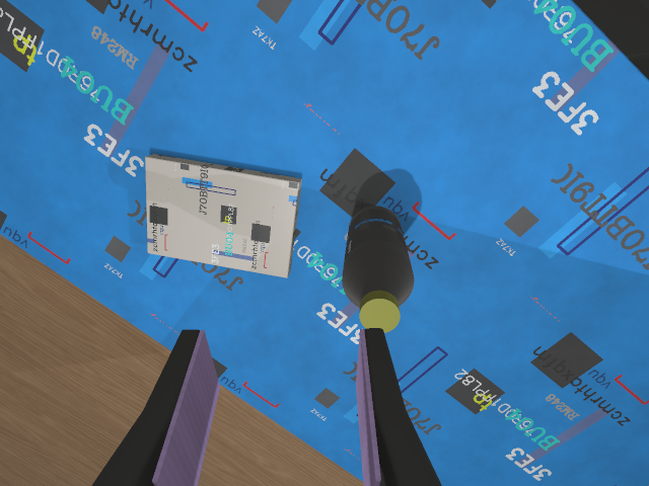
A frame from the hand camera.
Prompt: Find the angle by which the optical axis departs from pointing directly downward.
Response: 22°

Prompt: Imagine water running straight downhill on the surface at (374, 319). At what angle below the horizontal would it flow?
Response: 0°

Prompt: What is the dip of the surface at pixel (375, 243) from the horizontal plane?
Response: 89°

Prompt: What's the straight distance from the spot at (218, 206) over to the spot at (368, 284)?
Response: 0.226 m

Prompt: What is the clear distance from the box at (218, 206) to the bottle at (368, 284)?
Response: 0.063 m

